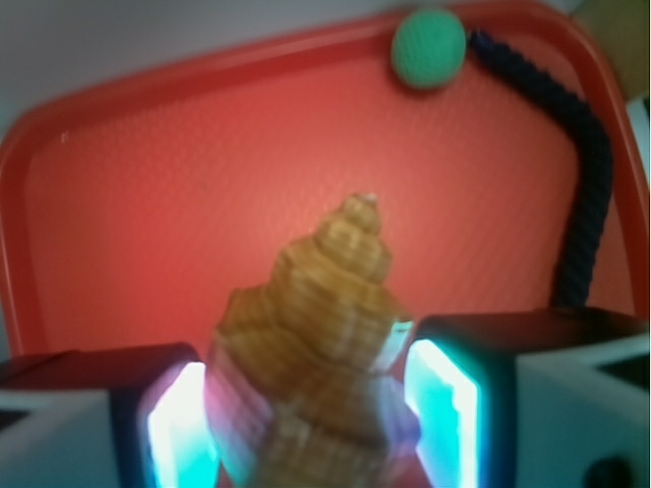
* **ball (x, y):** (428, 49)
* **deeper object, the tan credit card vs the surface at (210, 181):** tan credit card not found
